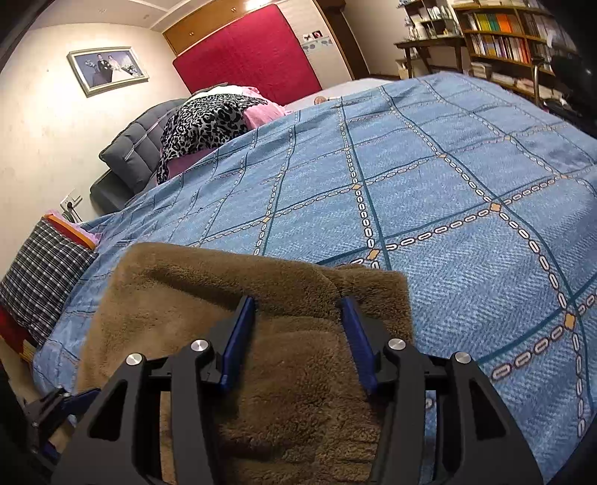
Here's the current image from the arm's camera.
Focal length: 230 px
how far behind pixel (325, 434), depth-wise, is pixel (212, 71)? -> approx. 100.7 in
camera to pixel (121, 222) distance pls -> approx. 29.6 in
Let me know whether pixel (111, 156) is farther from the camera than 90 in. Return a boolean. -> false
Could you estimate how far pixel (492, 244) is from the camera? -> approx. 5.1 in
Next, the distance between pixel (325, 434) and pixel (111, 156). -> approx. 66.5 in
